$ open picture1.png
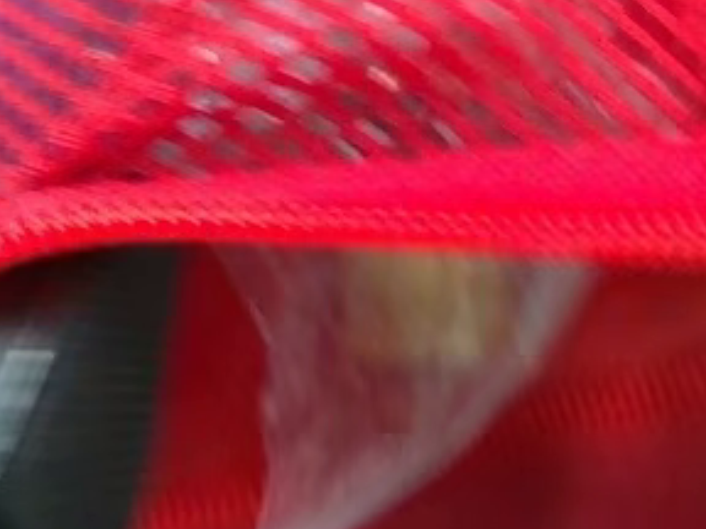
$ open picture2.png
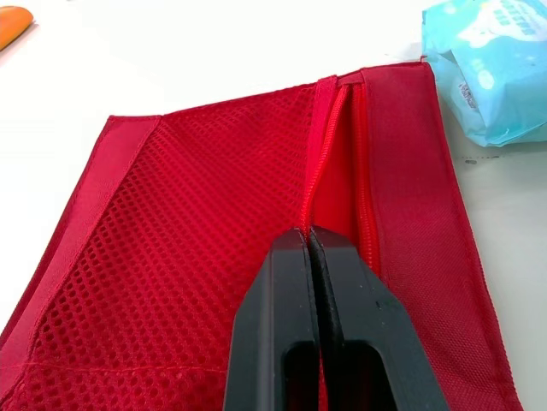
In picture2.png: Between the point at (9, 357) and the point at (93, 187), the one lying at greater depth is the point at (93, 187).
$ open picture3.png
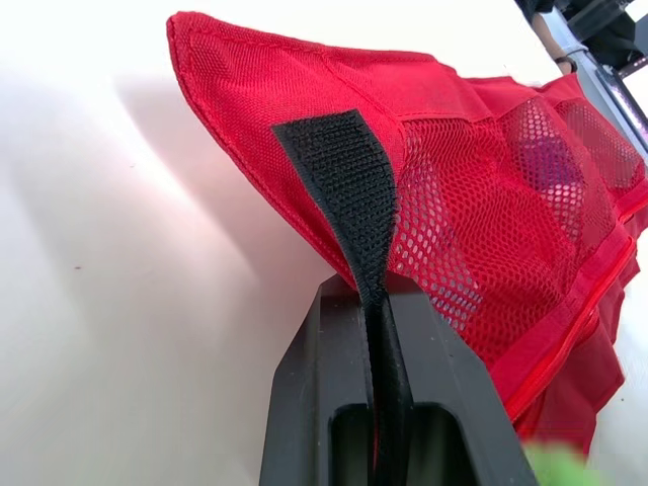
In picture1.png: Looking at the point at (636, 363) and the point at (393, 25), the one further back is the point at (636, 363).
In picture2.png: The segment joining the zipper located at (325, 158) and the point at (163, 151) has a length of 0.08 metres.
